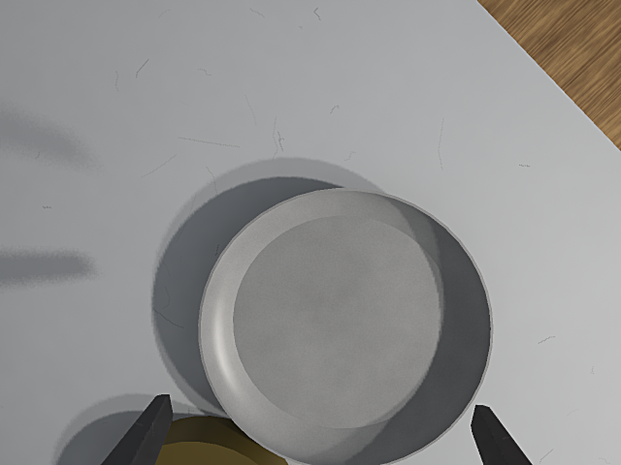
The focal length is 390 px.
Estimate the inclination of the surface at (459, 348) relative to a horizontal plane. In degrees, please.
29
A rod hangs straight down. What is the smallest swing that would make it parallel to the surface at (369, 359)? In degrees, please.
90
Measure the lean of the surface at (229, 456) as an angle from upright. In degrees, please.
90
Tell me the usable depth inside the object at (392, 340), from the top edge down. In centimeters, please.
1.5
